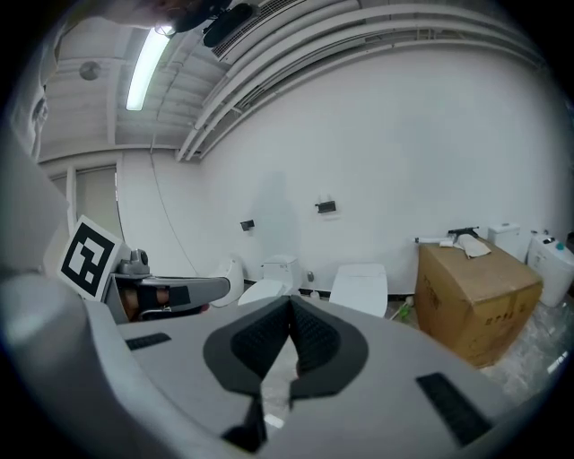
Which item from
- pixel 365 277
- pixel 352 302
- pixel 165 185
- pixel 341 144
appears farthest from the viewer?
pixel 165 185

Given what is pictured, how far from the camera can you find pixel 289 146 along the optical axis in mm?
1362

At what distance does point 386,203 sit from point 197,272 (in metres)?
3.026

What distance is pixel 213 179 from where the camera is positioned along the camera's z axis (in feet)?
7.344

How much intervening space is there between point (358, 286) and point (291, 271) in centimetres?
64.9

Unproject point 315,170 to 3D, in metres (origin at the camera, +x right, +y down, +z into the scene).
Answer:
(0.284, -0.609, 1.287)

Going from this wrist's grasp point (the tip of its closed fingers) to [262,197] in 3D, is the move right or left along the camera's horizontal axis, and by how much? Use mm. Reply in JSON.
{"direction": "left", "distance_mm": 317}

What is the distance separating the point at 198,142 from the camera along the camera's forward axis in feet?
5.864

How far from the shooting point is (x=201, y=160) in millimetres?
2371

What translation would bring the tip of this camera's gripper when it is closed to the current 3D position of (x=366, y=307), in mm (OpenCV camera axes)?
(480, 403, 574)

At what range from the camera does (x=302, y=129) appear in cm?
123.5

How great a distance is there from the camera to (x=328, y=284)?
4.908 feet

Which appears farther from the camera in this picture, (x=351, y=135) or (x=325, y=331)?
(x=351, y=135)

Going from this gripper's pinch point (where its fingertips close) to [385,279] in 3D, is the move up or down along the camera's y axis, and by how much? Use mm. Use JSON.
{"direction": "down", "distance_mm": 307}

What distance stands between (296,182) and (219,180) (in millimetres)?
1522

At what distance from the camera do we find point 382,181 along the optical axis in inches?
38.98

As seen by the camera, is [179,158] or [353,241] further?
[179,158]

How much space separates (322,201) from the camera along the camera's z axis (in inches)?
51.13

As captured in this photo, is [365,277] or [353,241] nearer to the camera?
[365,277]

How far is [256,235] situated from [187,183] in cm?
184.9

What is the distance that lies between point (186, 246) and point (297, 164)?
2.341 metres

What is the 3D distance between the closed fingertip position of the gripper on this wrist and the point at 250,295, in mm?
1254

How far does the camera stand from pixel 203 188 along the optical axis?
8.277ft

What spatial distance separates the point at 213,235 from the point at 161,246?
1.012 meters

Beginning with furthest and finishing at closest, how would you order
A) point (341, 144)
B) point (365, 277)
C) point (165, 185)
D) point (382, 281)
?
point (165, 185) > point (341, 144) > point (365, 277) > point (382, 281)

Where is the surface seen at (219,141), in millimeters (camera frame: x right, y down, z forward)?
(-1178, -1561, 1958)

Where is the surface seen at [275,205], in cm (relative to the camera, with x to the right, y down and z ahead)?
(-13.9, -30.9, 163.8)
